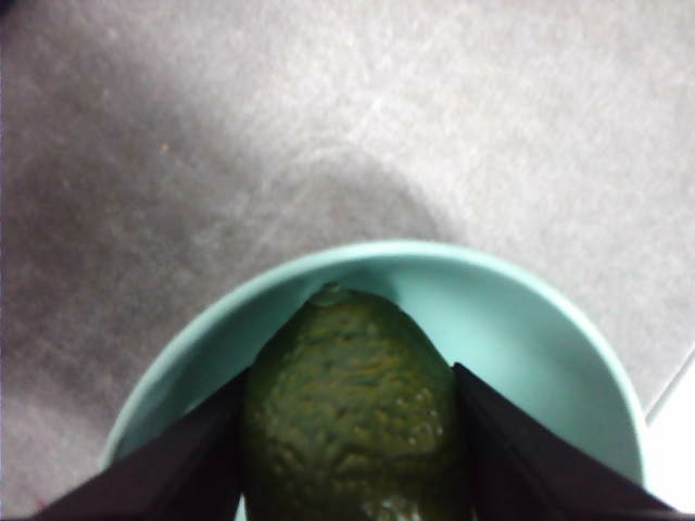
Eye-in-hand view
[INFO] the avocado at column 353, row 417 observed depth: 3.2 in.
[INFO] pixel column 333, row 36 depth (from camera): 6.0 in.
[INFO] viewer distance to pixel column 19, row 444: 5.6 in.
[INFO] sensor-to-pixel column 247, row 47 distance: 5.9 in.
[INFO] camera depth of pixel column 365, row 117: 6.1 in.
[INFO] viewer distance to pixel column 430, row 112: 6.3 in.
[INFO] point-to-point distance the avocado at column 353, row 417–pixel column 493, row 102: 4.8 in.
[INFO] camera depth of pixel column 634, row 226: 6.8 in.
